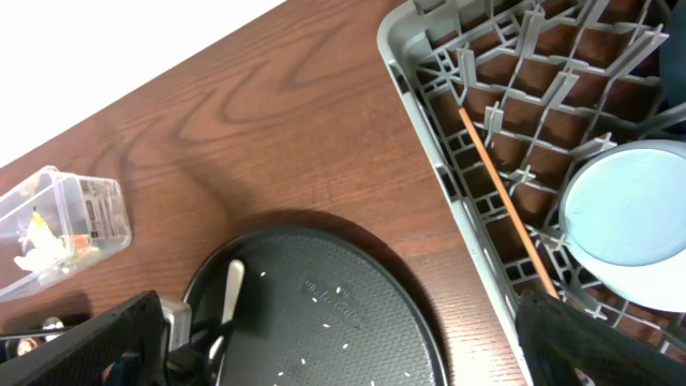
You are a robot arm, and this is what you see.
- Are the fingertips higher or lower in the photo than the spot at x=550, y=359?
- Higher.
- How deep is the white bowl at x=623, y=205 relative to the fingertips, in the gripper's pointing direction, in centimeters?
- 13.4 centimeters forward.
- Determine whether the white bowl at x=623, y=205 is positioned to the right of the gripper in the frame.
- yes
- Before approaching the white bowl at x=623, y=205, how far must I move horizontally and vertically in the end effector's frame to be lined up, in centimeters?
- 18.8 centimeters right; 3.2 centimeters down.
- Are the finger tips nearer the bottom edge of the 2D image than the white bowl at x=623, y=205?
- Yes.
